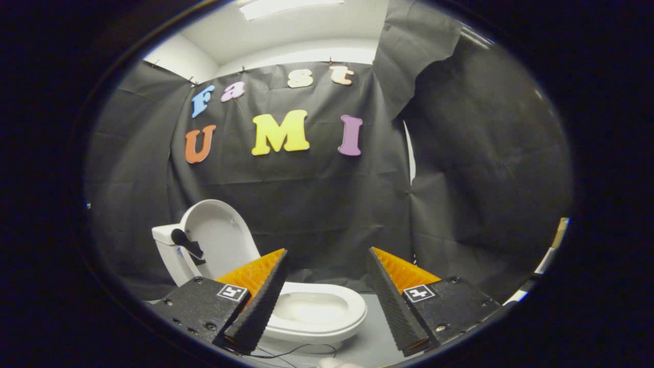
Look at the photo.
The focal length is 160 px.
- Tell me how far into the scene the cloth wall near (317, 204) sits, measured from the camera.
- 111.5 centimeters
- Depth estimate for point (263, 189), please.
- 106.4 centimeters
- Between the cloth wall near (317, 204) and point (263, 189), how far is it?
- 38.6 centimeters
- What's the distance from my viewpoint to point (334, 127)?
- 108.3 centimeters
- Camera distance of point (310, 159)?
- 108.7 centimeters
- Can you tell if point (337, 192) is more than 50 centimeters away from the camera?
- yes
